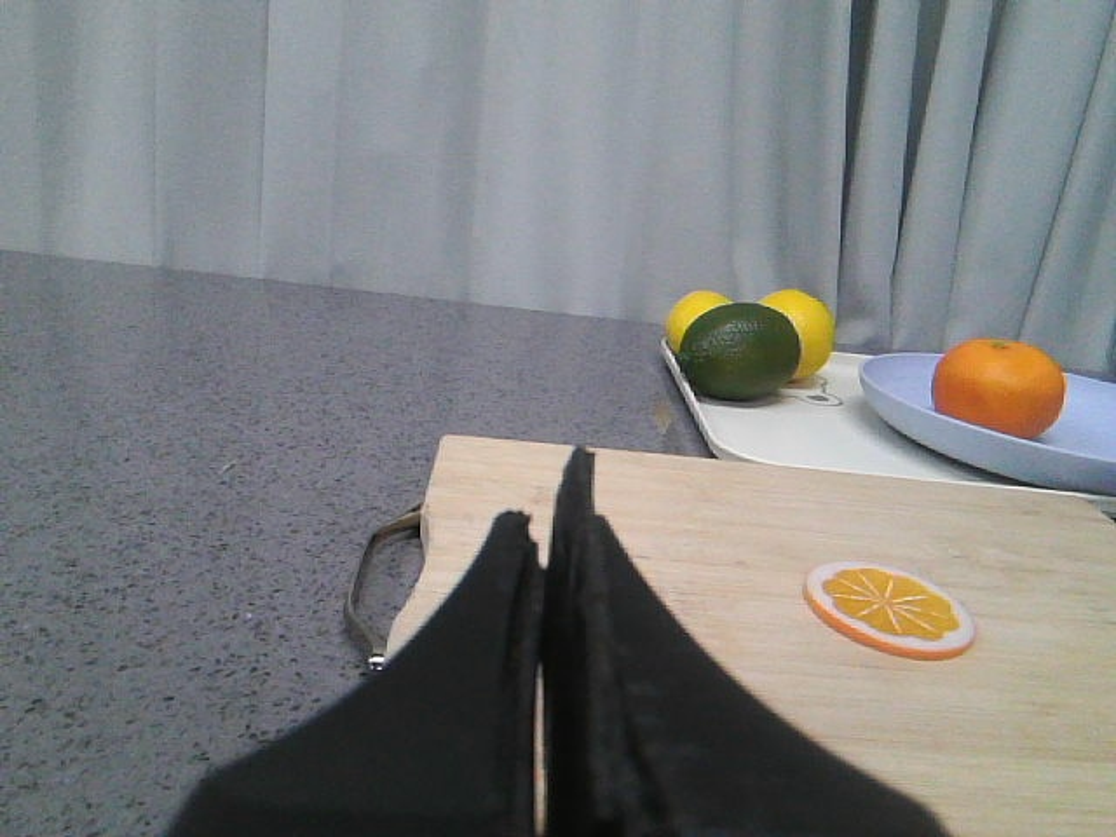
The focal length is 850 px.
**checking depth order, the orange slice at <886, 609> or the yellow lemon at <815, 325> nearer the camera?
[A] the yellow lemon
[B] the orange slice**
B

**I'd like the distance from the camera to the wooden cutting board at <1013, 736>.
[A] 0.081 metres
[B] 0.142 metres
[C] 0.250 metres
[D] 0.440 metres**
C

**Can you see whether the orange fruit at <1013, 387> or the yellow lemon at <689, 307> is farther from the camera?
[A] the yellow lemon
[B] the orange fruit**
A

